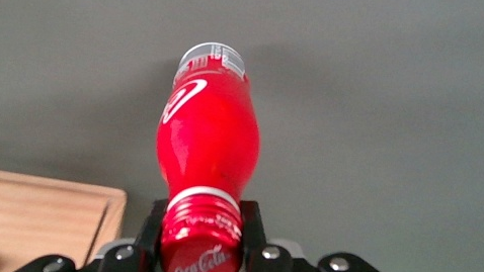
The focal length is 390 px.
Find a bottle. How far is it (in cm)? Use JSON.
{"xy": [208, 128], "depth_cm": 17.1}
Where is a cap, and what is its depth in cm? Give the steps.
Location: (198, 248)
Endpoints: (161, 242), (241, 242)
Size in pixels = 241 − 161 = 80 px
True size ≈ 2.5 cm
Distance from the camera = focal length × true size / size in pixels = 390 × 2.5 / 80 = 12.2 cm
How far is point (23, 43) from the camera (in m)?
0.360
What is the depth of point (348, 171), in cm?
42.9
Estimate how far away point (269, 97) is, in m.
0.395
